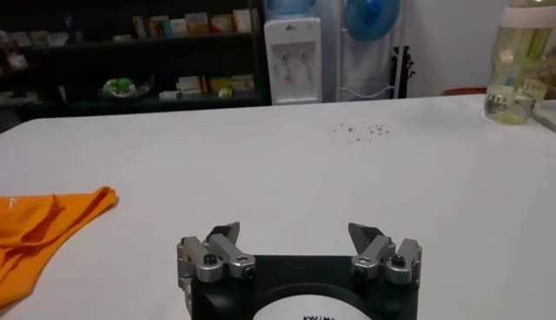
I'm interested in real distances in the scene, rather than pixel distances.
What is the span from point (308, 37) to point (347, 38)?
44.3 cm

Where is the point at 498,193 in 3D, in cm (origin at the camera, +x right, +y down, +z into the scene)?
(28.5, 3.8, 37.2)

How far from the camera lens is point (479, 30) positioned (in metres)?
1.709

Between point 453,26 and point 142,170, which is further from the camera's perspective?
point 453,26

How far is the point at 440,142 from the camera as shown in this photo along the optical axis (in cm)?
49.1

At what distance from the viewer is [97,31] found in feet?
6.408

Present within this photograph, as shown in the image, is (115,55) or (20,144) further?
(115,55)

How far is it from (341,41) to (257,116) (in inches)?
49.28

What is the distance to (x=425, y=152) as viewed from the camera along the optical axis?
467 millimetres

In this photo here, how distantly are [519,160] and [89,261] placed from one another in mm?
607

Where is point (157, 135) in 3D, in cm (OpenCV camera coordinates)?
(-26.9, -6.4, 62.3)

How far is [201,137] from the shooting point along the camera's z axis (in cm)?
59.1

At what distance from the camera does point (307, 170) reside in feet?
1.495

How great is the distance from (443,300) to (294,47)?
147.4 centimetres

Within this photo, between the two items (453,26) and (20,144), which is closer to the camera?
(20,144)

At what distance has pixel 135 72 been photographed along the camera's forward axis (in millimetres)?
2055

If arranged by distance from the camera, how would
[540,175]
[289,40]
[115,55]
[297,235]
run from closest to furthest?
1. [297,235]
2. [540,175]
3. [289,40]
4. [115,55]

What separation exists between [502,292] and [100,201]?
0.510m

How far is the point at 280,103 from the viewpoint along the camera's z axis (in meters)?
1.704

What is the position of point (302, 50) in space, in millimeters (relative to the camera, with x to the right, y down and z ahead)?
(118, -616, 1535)

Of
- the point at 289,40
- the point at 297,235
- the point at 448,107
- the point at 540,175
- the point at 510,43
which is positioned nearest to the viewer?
the point at 297,235

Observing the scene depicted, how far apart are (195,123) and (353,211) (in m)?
0.436

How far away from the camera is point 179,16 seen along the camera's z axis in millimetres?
1860
